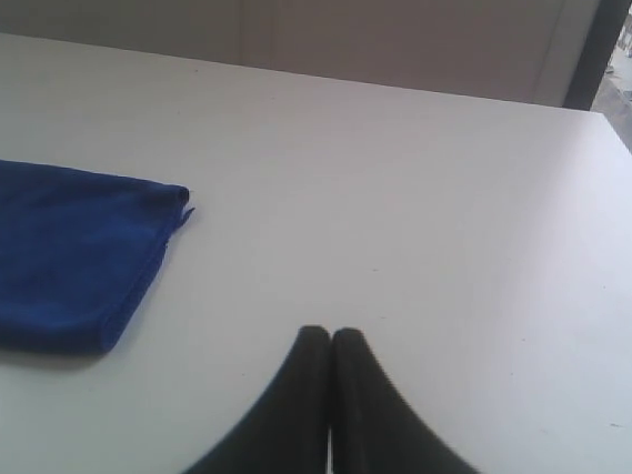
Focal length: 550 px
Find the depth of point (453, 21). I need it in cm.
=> I'd say 76.1 centimeters.
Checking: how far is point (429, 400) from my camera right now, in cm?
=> Around 30.5 centimeters.
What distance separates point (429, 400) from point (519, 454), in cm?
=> I'd say 5.2 centimeters.
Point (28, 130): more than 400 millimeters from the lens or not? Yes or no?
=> yes
